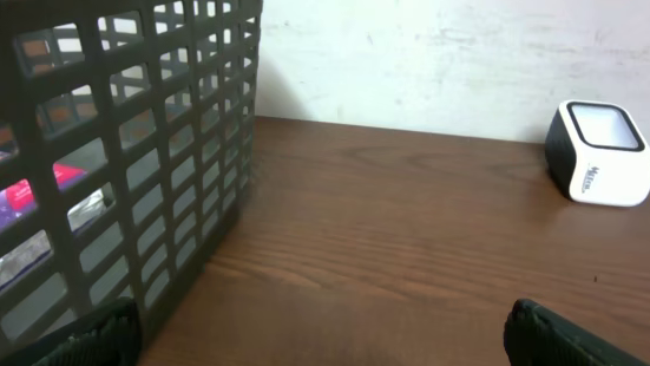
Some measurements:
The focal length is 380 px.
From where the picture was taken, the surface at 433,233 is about 15.4in away.
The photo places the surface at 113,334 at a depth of 3.4in.
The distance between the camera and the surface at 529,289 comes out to 13.0in.
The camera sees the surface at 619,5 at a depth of 19.0in.
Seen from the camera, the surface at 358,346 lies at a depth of 11.0in.
